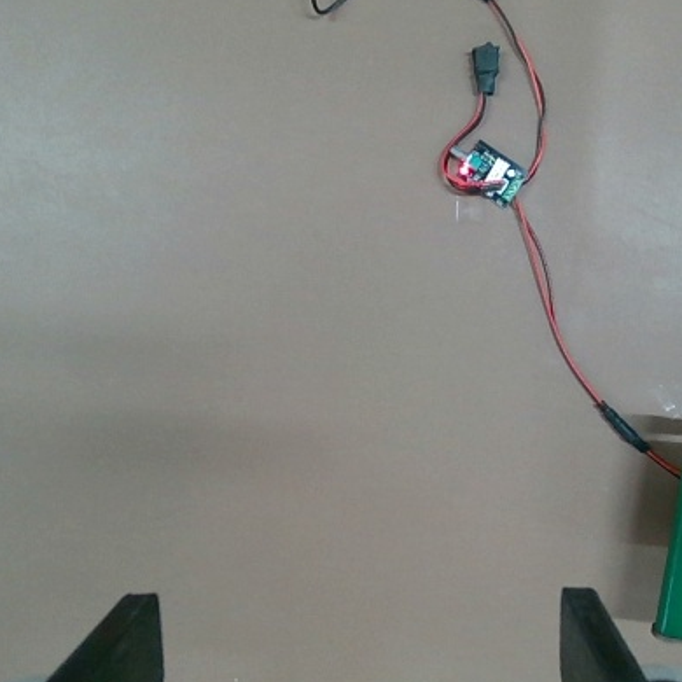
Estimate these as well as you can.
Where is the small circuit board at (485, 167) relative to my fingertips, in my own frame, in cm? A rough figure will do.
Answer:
7 cm right, 18 cm up, 41 cm forward.
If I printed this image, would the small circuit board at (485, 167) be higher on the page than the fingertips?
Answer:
Yes.
